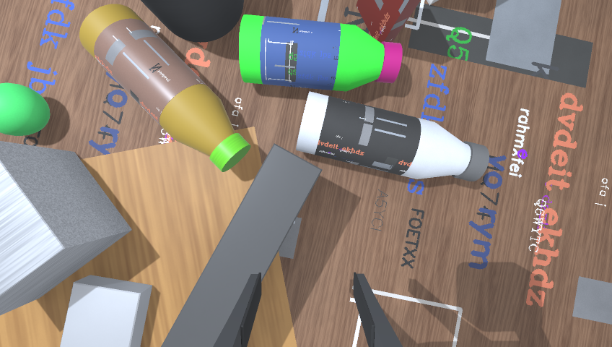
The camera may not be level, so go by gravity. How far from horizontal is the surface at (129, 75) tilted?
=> 28°
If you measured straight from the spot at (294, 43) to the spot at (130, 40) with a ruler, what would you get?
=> 11.5 cm
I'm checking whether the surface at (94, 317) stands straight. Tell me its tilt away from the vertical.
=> 90°
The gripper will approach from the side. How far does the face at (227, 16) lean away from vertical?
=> 4°
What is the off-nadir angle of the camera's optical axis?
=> 3°
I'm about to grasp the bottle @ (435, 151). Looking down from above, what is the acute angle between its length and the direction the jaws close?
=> 14°
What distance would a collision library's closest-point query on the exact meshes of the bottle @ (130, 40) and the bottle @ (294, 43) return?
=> 2.3 cm
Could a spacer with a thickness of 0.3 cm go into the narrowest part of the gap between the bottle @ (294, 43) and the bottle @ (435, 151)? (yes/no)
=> yes
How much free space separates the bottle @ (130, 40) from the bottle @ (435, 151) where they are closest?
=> 3.5 cm
